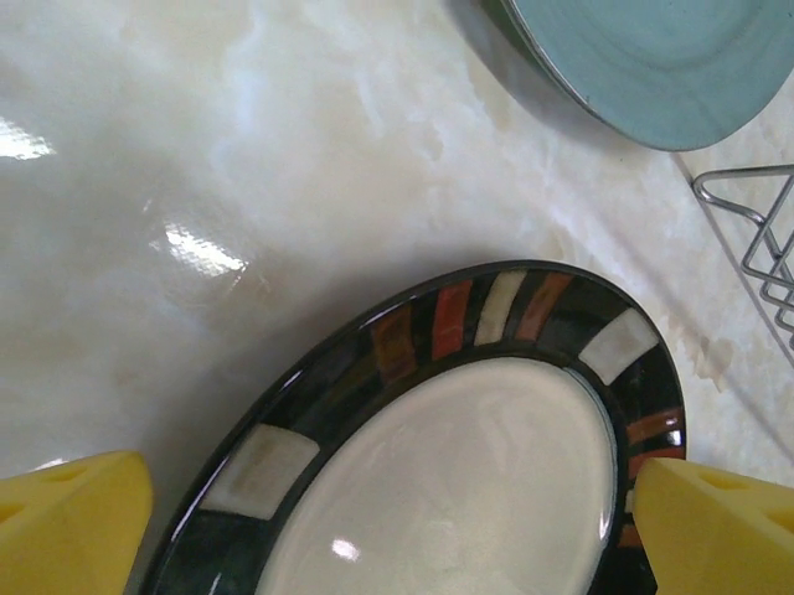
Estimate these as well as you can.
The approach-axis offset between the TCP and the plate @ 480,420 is 0.07 meters.
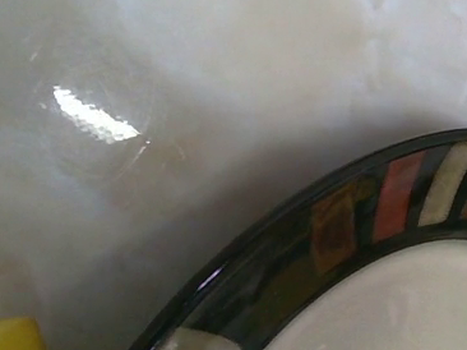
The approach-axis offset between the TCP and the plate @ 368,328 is 0.04 meters.
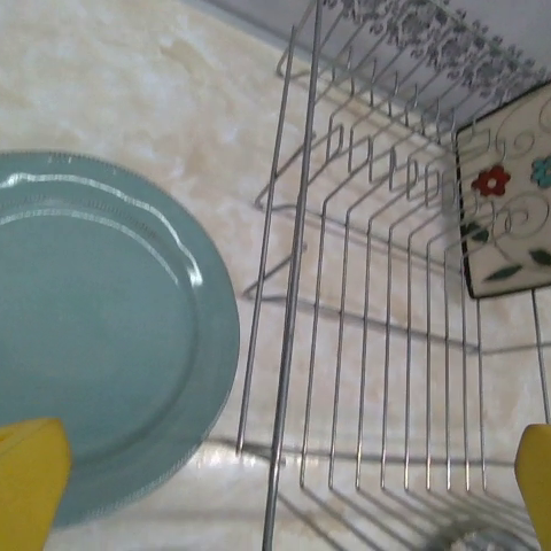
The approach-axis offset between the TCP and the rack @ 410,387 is 0.27 meters.
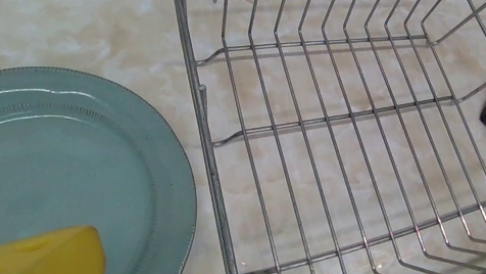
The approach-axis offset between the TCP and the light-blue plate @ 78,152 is 0.18 meters.
